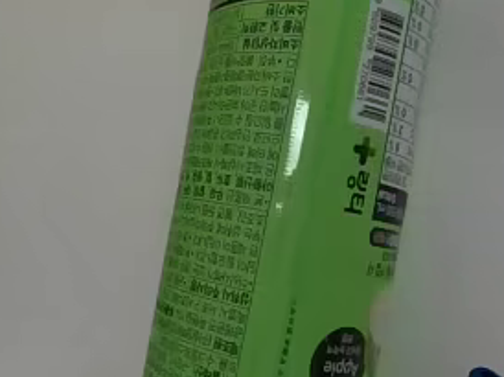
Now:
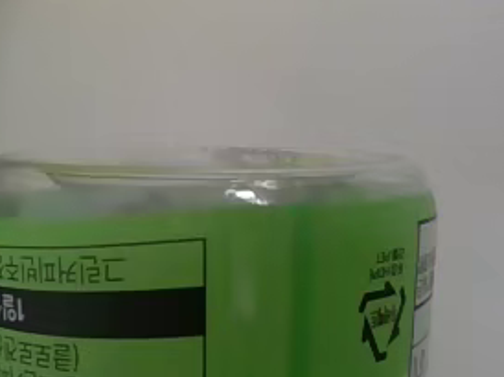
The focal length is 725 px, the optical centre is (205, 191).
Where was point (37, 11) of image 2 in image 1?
out of view
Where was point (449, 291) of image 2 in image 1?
hidden
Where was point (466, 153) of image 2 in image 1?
out of view
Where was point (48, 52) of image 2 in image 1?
out of view
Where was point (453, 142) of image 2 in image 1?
out of view
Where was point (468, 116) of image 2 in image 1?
out of view
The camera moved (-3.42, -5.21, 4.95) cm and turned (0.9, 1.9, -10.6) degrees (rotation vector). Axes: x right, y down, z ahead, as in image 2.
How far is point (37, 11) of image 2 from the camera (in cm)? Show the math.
Match in image 1: out of view, so can't triangulate
Depth ≈ 28.5 cm
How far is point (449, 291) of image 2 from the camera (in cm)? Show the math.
Match in image 1: hidden, so can't triangulate
Depth ≈ 19.5 cm
